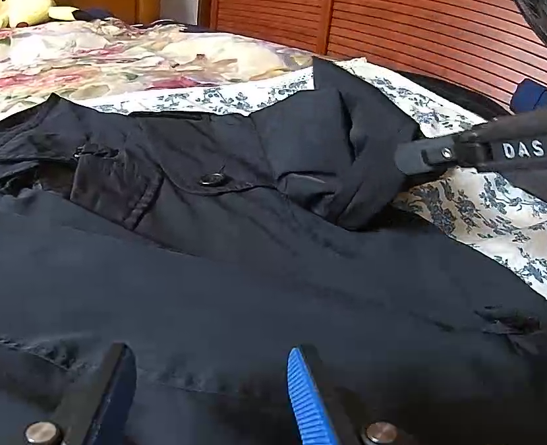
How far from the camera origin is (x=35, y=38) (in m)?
1.090

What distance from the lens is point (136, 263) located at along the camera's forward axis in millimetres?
207

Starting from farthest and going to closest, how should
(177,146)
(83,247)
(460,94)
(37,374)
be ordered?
(460,94), (177,146), (83,247), (37,374)

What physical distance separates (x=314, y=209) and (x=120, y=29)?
135.9 cm

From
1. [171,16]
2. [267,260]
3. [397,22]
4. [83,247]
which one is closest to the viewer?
[83,247]

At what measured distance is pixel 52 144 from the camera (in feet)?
1.178

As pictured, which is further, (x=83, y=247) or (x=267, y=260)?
(x=267, y=260)

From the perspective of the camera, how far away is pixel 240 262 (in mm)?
244

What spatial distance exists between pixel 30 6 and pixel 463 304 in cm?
162.0

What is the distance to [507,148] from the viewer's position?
0.498 feet

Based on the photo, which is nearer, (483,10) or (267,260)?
(267,260)

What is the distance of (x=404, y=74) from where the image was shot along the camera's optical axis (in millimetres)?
780

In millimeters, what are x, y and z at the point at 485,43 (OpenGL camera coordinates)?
(463, 381, -720)

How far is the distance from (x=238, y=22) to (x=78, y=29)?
588 mm

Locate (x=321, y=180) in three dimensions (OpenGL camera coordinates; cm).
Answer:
(3.5, 3.0, -28.8)

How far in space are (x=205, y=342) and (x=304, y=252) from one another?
101 mm

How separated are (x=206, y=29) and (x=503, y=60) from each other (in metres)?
1.074

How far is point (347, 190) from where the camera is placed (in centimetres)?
27.7

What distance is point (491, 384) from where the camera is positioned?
150 mm

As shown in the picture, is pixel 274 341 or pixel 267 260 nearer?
pixel 274 341

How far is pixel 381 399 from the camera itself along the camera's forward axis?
15.0 centimetres

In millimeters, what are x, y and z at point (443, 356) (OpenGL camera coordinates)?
(81, -60, -169)

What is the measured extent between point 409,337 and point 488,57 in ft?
2.572
